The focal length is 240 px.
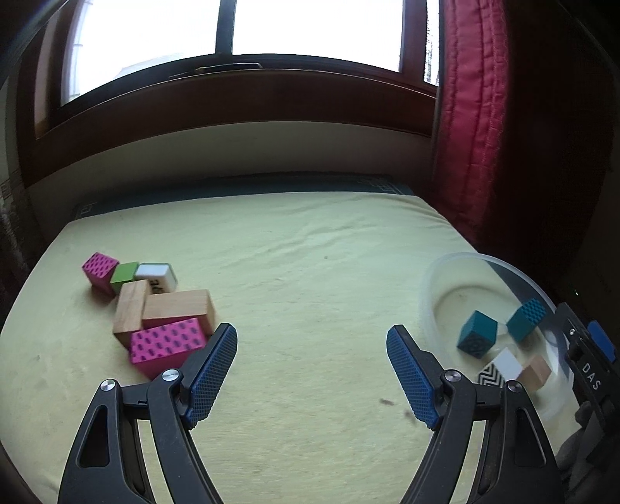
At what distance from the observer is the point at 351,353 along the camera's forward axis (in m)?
0.181

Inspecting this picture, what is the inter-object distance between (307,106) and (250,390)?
0.473 m

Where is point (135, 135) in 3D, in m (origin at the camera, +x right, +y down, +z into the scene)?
(-0.356, -0.257, 0.334)

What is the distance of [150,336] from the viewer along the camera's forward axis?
0.470 feet

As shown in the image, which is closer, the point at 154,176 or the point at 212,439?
the point at 212,439

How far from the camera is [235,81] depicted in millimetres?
334

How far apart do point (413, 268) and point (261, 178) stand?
0.329 meters

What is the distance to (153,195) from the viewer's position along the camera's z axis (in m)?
0.371

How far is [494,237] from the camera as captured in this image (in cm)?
36.2

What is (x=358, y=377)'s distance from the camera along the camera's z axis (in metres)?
0.165

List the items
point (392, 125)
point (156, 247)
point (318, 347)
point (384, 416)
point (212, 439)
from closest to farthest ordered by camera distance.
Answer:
point (212, 439) < point (384, 416) < point (318, 347) < point (156, 247) < point (392, 125)

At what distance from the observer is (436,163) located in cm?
43.4

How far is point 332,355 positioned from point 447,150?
457 mm

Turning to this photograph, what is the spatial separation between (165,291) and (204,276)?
4.6cm

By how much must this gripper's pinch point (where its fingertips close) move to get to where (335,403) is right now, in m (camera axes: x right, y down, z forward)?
(0.019, 0.065, 0.017)

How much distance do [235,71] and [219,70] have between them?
0.111ft

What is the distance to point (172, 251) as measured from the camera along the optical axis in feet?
0.858

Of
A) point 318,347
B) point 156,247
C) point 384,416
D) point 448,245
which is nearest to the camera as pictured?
point 384,416

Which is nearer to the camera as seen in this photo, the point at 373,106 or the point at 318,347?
the point at 318,347

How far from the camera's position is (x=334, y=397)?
0.152 metres

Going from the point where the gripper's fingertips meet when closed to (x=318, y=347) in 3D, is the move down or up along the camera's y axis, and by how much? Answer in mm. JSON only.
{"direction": "down", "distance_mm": 34}

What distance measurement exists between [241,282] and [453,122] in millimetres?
482

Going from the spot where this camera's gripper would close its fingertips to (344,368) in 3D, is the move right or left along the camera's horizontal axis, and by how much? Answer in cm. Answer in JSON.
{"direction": "right", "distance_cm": 2.7}

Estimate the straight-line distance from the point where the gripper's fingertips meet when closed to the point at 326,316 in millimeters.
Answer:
81

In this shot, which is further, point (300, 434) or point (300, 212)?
point (300, 212)

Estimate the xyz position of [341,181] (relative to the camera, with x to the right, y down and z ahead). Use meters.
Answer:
(0.064, -0.163, 0.459)

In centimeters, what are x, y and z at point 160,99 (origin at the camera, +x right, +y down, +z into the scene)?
(-28.9, -31.4, 30.8)
